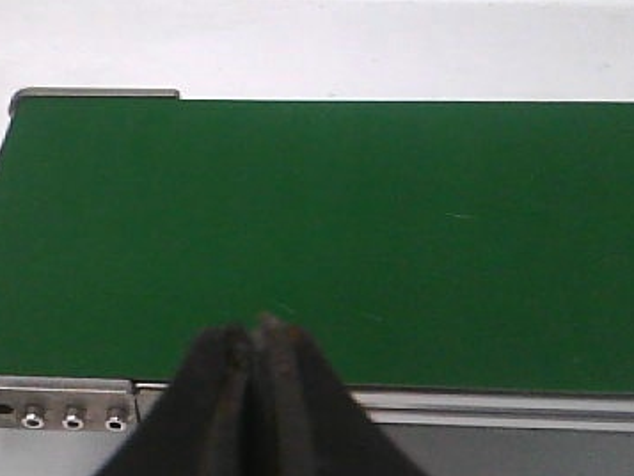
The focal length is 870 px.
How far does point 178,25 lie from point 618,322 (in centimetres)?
33.8

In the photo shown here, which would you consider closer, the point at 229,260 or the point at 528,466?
the point at 229,260

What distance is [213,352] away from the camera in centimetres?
10.2

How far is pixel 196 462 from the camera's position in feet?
0.26

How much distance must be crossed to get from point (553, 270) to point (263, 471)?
10.13 inches

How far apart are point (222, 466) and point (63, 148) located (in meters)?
0.32

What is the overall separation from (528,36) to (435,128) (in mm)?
194

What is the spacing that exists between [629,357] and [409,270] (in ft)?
0.26

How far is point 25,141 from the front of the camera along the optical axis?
14.74 inches

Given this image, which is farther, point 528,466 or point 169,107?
point 169,107

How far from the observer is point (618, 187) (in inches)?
14.49

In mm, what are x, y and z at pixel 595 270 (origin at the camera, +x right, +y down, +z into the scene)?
(104, 12, 339)

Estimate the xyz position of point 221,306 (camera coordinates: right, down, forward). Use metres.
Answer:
(-0.035, 0.025, 0.321)

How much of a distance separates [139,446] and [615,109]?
1.180ft

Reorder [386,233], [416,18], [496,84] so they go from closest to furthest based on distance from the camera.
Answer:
[386,233] < [496,84] < [416,18]

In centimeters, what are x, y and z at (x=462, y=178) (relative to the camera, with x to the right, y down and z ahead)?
(6.0, -2.5, 36.9)

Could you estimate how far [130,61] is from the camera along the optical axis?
0.52 meters

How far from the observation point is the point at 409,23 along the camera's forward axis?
1.816 feet

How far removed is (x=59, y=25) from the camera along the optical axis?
0.54 meters

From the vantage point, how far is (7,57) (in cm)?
51.8

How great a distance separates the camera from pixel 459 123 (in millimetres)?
392

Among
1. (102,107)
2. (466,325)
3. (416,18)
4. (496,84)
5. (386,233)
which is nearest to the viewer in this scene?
(466,325)

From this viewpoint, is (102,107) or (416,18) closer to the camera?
(102,107)
